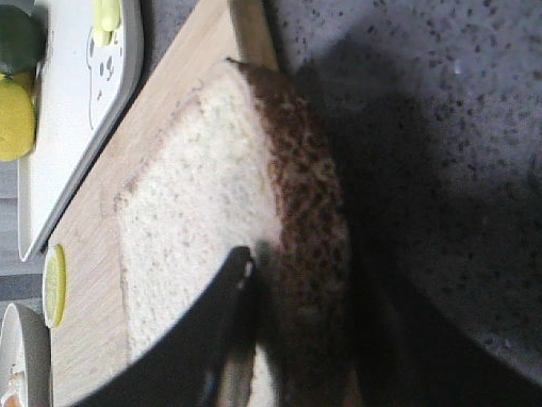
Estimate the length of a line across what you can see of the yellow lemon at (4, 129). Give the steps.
Real span ≈ 8.9 cm
Endpoints: (4, 78), (4, 160)
Span in the image = 160 − 78 = 82 px
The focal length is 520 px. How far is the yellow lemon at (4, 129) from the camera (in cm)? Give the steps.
Distance = focal length × real span / span in the image = 520 × 8.9 / 82 = 56.4 cm
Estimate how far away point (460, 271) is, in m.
0.127
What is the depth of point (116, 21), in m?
0.356
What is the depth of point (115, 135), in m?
0.303
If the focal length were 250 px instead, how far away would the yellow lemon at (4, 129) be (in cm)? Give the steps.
Distance = focal length × real span / span in the image = 250 × 8.9 / 82 = 27.1 cm
